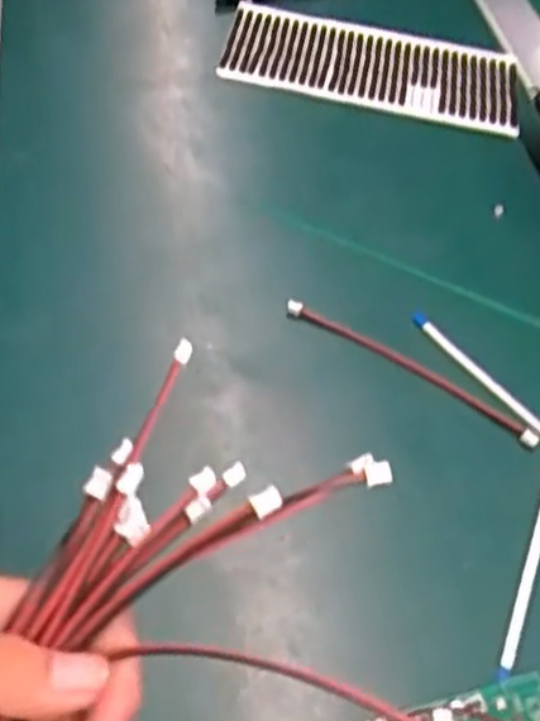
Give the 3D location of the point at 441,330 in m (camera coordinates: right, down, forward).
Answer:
(0.087, -0.016, 0.474)

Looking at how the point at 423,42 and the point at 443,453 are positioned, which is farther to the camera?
the point at 423,42

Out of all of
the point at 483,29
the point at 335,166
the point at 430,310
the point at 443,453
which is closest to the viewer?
the point at 443,453

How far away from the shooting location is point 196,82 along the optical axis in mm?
568

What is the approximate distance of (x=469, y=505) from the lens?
41.2cm

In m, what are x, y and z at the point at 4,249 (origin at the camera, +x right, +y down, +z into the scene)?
(-0.137, -0.057, 0.464)

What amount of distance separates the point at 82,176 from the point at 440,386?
0.745ft

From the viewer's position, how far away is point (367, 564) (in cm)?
38.9

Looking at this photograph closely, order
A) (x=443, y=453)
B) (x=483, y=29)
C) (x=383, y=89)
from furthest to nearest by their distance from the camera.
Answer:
(x=483, y=29), (x=383, y=89), (x=443, y=453)

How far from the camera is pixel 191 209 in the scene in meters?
0.50

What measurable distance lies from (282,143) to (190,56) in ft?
0.34

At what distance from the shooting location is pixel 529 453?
0.43m

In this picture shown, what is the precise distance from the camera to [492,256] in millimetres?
513

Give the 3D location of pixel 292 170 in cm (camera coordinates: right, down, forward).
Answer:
(1.3, -10.9, 52.3)

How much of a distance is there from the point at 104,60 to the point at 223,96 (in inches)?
3.10

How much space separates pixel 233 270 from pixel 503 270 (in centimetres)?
14.9

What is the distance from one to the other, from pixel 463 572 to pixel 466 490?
38 mm

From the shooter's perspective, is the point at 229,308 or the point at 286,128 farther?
the point at 286,128

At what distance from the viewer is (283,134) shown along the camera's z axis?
21.34 inches

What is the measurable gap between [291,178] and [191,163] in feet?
0.19

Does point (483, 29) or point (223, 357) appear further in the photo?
point (483, 29)

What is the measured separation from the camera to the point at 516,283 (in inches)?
19.68

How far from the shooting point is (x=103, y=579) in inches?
9.42
